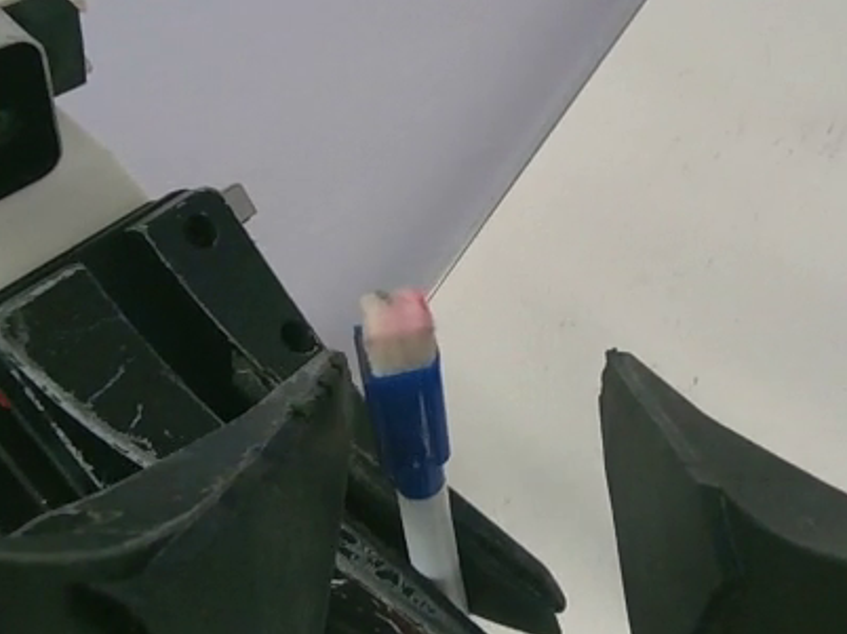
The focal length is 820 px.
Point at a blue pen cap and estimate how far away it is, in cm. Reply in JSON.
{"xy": [405, 403], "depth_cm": 12.6}
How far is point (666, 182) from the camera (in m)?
0.650
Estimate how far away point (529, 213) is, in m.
0.738
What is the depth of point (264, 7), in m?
0.679
